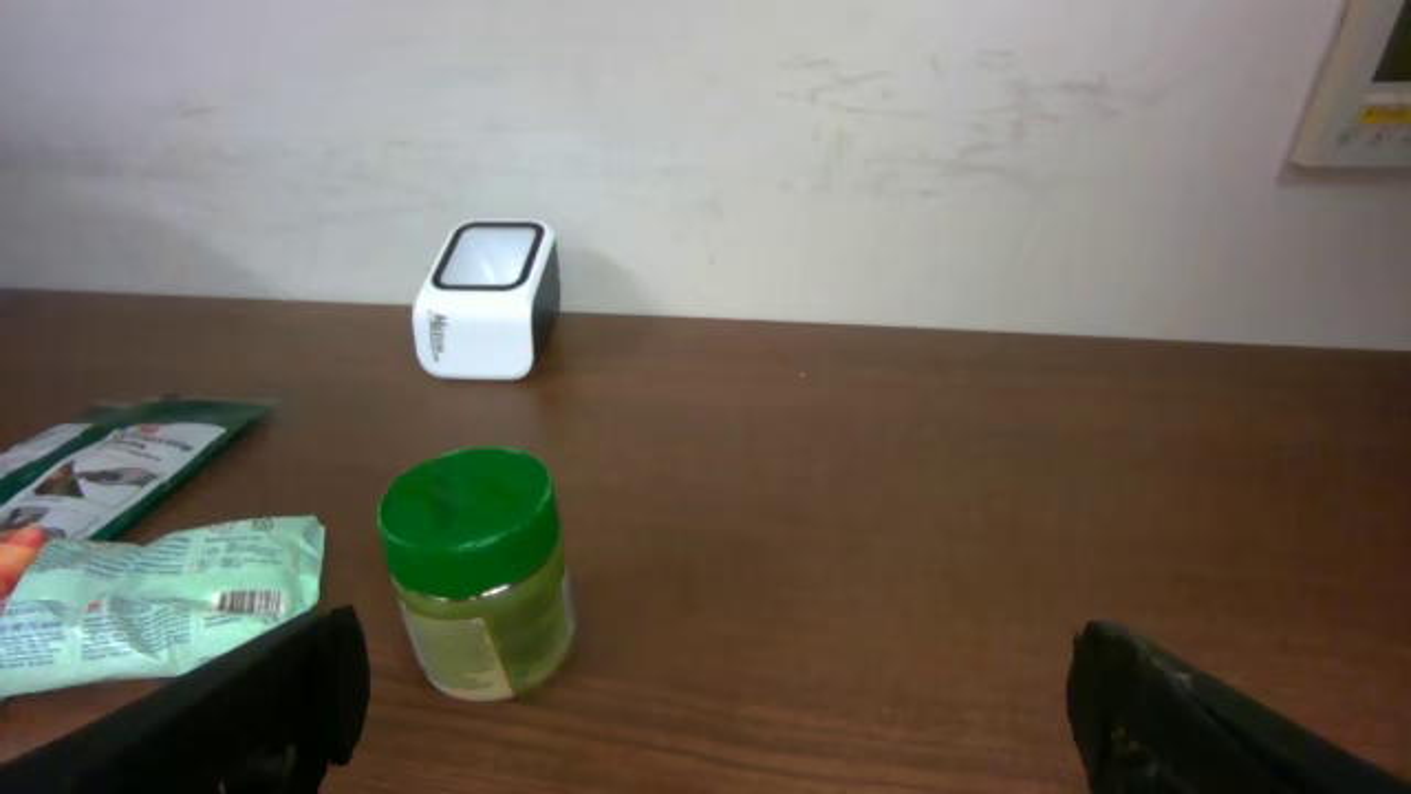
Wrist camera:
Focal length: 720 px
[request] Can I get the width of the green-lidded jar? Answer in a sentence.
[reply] The width of the green-lidded jar is 6.0 centimetres.
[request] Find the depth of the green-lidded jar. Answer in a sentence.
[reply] The depth of the green-lidded jar is 26.4 centimetres.
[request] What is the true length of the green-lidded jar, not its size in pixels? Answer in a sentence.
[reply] The actual length of the green-lidded jar is close to 10.0 centimetres.
